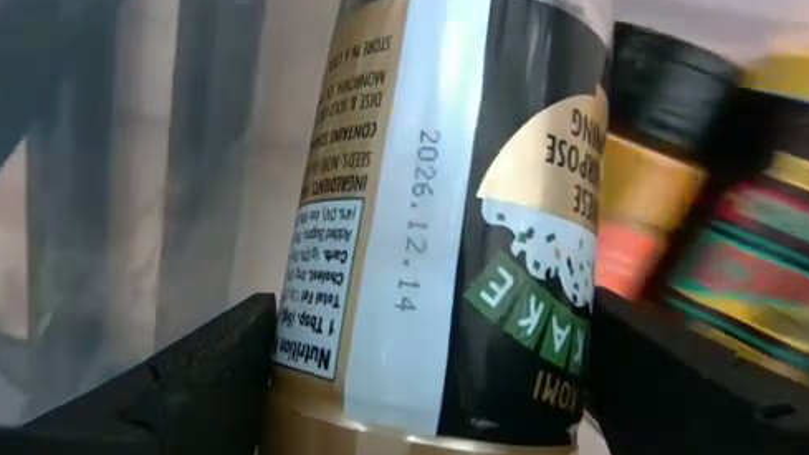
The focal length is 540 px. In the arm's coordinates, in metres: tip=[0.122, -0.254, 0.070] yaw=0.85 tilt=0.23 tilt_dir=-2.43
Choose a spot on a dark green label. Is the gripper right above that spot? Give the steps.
Dark green label: pixel (533, 316)
Spot straight below the gripper: (421, 311)
Offset right in the picture ≈ 0.020 m
Offset up in the picture ≈ 0.014 m
Picture right, in the arm's axes = (cos(yaw), sin(yaw)) = (cos(0.85), sin(0.85)) = (0.660, 0.751)
Picture up, in the arm's axes = (-sin(yaw), cos(yaw)) = (-0.751, 0.660)
Move = offset right × picture right + offset up × picture up = 0.020 × (0.660, 0.751) + 0.014 × (-0.751, 0.660) = (0.003, 0.024) m
Target = tip + move = (0.122, -0.254) + (0.003, 0.024) = (0.125, -0.230) m
Length of the move = √(0.003² + 0.024²) = 0.024 m
Lined up (within 0.02 m)? 0.024 ≥ 0.02, so no
